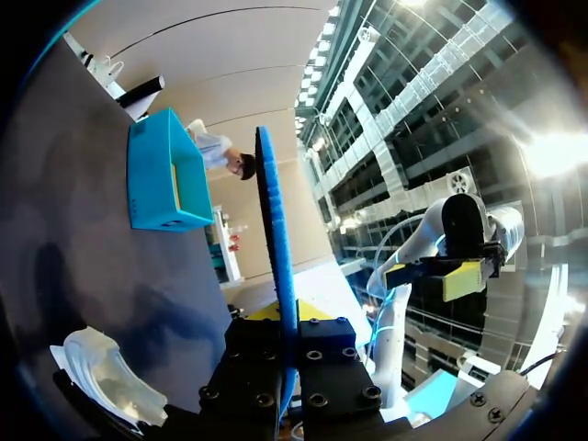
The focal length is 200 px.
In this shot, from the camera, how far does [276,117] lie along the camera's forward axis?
2.295 m

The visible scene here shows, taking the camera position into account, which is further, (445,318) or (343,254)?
(343,254)

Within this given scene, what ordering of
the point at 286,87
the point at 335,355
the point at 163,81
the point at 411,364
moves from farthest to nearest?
the point at 411,364 → the point at 286,87 → the point at 163,81 → the point at 335,355

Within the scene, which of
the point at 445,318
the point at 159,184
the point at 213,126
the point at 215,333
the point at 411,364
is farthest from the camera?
the point at 411,364

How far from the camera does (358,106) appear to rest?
158.98 inches

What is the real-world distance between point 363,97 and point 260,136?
204.30 inches

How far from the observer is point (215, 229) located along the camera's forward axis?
190.8 centimetres

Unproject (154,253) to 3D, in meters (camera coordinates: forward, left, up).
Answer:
(0.435, 0.379, -0.078)

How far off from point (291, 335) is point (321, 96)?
21.461 ft

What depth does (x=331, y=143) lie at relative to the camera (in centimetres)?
598.2

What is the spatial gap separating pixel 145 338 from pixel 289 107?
2677 mm

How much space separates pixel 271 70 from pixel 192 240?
1.757 metres

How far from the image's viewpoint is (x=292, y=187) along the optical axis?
2.671 m

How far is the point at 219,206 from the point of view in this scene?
1861mm

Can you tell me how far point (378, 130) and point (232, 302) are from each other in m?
4.516

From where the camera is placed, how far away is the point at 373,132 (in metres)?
4.034

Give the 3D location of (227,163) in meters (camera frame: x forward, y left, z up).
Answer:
(1.579, 0.569, 0.542)

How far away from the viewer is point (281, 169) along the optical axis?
270.4 cm

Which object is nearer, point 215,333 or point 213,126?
point 215,333

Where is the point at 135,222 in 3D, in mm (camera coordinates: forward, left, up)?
(349, 369, 5)

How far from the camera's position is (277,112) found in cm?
225.5

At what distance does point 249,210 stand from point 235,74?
1.649 m

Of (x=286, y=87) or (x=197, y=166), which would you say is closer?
(x=197, y=166)
